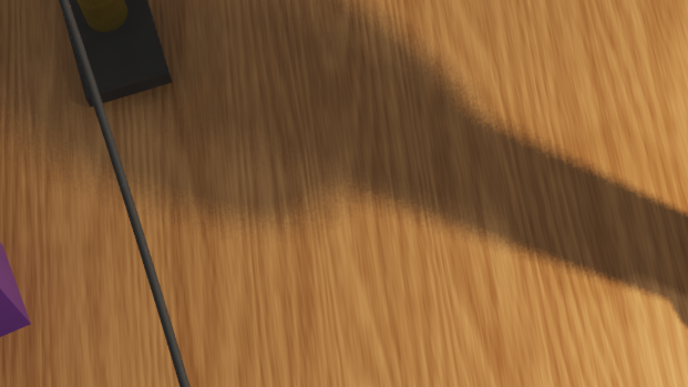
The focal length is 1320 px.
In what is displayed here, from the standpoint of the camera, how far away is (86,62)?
1.824 feet

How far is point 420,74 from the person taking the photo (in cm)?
78.5

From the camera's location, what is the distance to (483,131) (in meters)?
0.766

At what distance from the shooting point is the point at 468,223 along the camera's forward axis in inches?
29.23

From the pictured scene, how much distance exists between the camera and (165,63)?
78.4 cm

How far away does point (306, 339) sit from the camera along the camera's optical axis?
72.0 cm

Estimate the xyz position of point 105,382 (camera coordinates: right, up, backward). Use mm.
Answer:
(-129, -102, -718)

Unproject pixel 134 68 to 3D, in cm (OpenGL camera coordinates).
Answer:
(-12.3, 7.4, -78.2)

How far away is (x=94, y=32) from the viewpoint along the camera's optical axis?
2.605 ft

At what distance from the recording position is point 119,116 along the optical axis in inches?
30.95

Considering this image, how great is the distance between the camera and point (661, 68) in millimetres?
776
